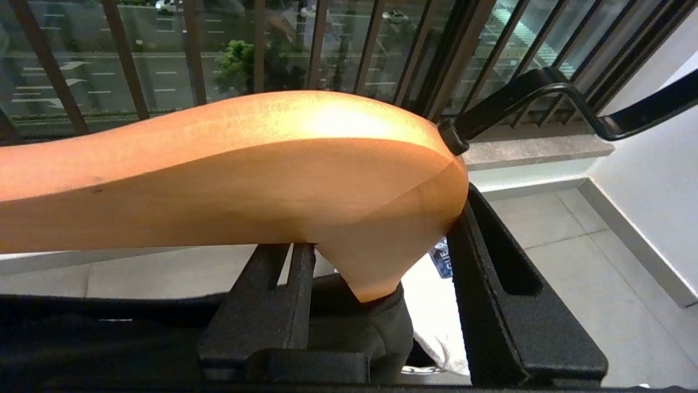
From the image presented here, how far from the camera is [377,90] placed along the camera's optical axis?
3.250ft

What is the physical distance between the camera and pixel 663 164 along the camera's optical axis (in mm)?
1318

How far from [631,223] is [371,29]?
53.68 inches

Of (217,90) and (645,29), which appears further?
(645,29)

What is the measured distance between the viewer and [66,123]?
2.491 feet

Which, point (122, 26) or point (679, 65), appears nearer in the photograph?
point (122, 26)

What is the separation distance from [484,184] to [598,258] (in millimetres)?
608

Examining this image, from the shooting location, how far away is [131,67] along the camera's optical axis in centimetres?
70.7

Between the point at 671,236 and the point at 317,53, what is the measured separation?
57.49 inches

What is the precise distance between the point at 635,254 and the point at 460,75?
113.1 centimetres

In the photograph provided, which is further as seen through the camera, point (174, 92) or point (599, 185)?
point (599, 185)

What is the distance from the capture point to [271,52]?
797 mm

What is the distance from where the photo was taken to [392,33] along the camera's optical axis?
2.865 feet

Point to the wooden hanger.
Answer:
(327, 119)

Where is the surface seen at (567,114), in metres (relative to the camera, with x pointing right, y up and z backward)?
(0.809, 0.307, -1.322)

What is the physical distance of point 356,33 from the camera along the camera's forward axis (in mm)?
835

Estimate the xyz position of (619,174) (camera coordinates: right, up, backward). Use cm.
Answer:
(111.4, 9.2, -146.7)

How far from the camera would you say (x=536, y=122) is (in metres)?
1.308
